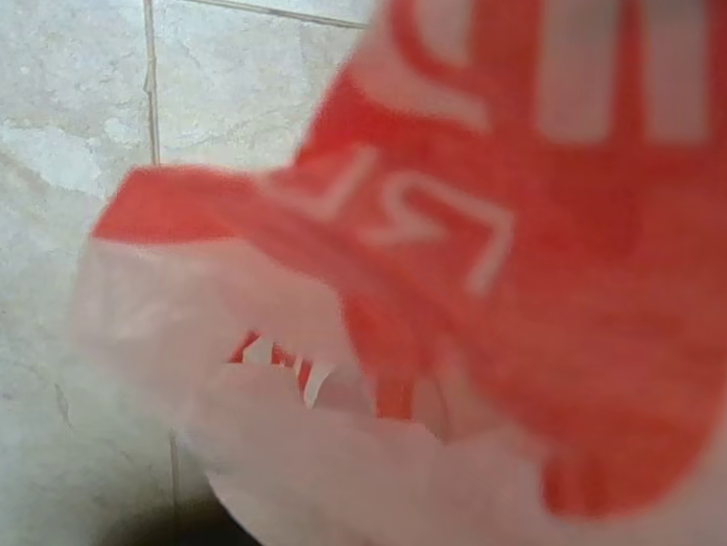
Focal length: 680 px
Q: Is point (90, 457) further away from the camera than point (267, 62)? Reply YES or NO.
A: YES.
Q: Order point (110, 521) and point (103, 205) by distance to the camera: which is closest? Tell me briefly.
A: Should be point (103, 205).
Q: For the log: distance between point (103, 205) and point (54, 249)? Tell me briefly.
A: I get 41 millimeters.
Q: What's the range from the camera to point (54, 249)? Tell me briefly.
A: Close to 394 millimeters.
